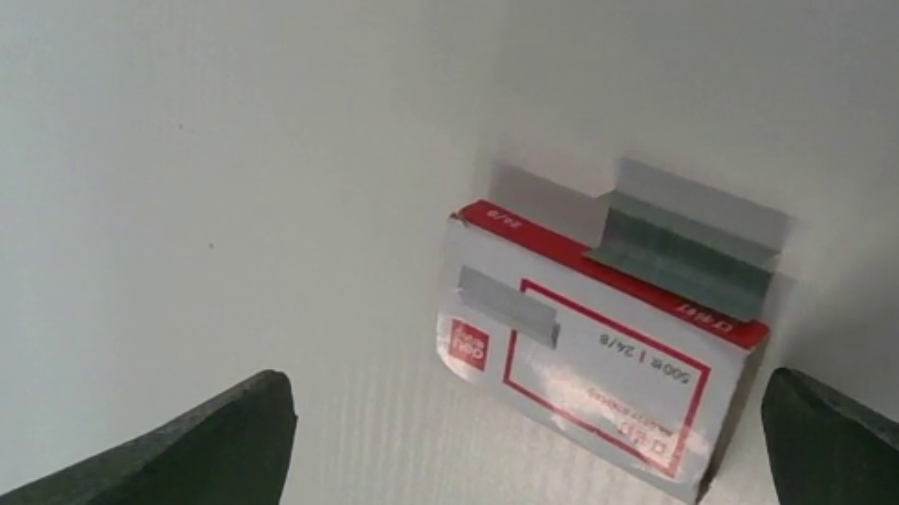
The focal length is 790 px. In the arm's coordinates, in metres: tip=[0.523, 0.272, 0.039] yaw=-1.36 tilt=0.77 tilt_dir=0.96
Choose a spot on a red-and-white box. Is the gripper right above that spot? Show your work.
Red-and-white box: at (601, 355)
Spot straight below the gripper: (566, 356)
Offset right in the image ≈ 0.008 m
Offset up in the image ≈ 0.001 m
Image right, in the arm's axes = (cos(yaw), sin(yaw)) = (cos(-1.36), sin(-1.36)) = (0.209, -0.978)
Image up, in the arm's axes = (-sin(yaw), cos(yaw)) = (0.978, 0.209)
Move = offset right × image right + offset up × image up = 0.008 × (0.209, -0.978) + 0.001 × (0.978, 0.209) = (0.003, -0.008) m
New position = tip + move = (0.523, 0.272) + (0.003, -0.008) = (0.526, 0.264) m
Distance to move = √(0.003² + (-0.008)²) = 0.009 m
Lined up (within 0.02 m)? 0.009 < 0.02, so yes
